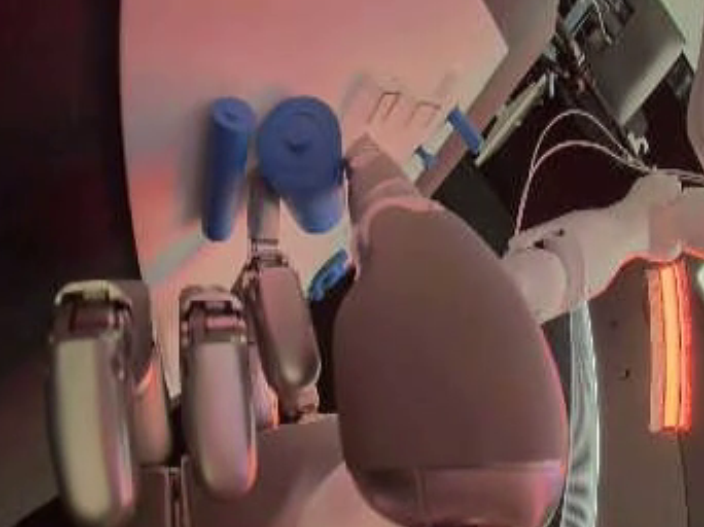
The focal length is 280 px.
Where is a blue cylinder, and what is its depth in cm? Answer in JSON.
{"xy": [231, 120], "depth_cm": 7.5}
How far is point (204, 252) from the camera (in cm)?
13.8
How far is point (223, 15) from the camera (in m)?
0.06
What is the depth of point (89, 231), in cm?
7.8
